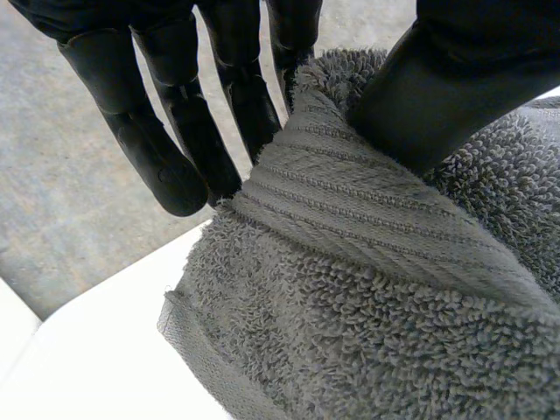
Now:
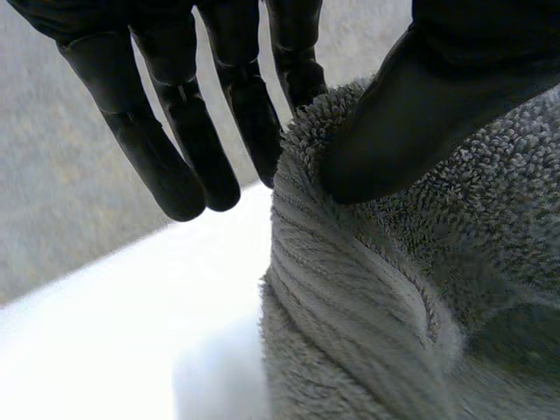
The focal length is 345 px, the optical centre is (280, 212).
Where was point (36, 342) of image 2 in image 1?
[114, 314]
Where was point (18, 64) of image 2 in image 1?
[83, 89]
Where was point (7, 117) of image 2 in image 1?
[77, 134]
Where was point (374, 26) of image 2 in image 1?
[389, 14]
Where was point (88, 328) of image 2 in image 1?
[154, 301]
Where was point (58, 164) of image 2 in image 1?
[118, 169]
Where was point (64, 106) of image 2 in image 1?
hidden
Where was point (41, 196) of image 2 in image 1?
[107, 198]
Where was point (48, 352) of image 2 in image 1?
[125, 320]
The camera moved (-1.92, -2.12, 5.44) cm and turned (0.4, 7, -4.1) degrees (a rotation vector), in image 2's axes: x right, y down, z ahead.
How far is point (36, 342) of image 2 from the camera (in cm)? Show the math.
Same point in image 1: (114, 314)
Lens distortion: small
Corrected for the turn = (114, 314) rotated by (-0.4, -7, 4.1) degrees = (50, 309)
Disparity in y = 309 - 342 = -33 px
Pixels from centre = 309 - 212 = 97 px
Depth = (focal length * move down - pixels from centre * move ahead) / disparity = (345 * (-2.12) - 97 * 5.44) / (-33) = (-731.4 - 527.68) / (-33) = -1259.08 / (-33) = 38.2 cm
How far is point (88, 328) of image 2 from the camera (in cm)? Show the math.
Same point in image 1: (154, 301)
Lens distortion: small
Corrected for the turn = (154, 301) rotated by (-0.4, -7, 4.1) degrees = (97, 297)
Disparity in y = 297 - 328 = -31 px
Pixels from centre = 297 - 212 = 85 px
Depth = (focal length * move down - pixels from centre * move ahead) / disparity = (345 * (-2.12) - 85 * 5.44) / (-31) = (-731.4 - 462.4) / (-31) = -1193.8 / (-31) = 38.5 cm
